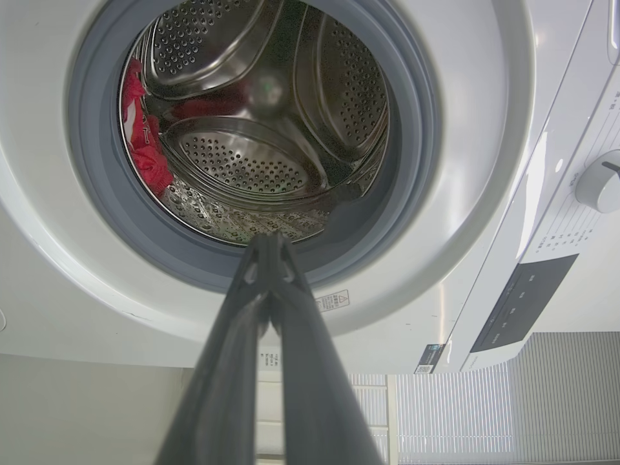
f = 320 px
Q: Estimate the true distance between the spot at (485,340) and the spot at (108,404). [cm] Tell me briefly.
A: The distance from the spot at (485,340) to the spot at (108,404) is 98.0 centimeters.
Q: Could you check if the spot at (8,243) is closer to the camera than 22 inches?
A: Yes.
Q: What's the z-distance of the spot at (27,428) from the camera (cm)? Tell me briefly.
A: The distance from the camera to the spot at (27,428) is 56.7 centimeters.
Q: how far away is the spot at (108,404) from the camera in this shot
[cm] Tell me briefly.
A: From the viewpoint of this photo, the spot at (108,404) is 86.1 centimeters away.
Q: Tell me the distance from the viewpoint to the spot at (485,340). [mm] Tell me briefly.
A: The depth of the spot at (485,340) is 443 millimeters.
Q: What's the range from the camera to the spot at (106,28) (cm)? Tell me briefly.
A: The spot at (106,28) appears at a camera distance of 22.8 centimeters.
